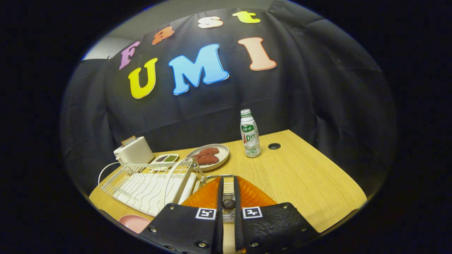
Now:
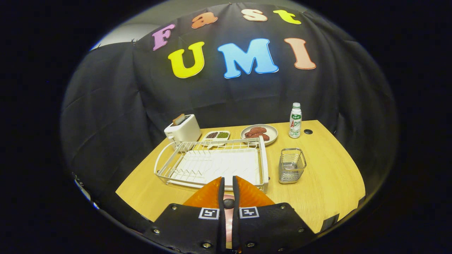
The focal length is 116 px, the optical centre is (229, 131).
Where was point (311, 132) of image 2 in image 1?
[279, 146]
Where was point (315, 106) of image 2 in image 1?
[284, 113]
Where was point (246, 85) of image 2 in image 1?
[196, 100]
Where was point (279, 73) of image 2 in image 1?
[231, 79]
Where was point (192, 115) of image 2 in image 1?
[142, 138]
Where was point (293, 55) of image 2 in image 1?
[248, 56]
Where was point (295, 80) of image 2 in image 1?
[252, 86]
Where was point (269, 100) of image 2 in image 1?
[223, 114]
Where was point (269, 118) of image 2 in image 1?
[226, 135]
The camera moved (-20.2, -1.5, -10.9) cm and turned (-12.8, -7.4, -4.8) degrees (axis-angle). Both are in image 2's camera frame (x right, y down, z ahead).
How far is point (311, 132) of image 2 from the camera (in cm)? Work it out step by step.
Match in image 1: (279, 146)
Lens distortion: too large to triangulate
Depth ~ 55.8 cm
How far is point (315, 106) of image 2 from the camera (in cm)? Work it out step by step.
Match in image 1: (284, 113)
Lens distortion: too large to triangulate
Depth ~ 64.3 cm
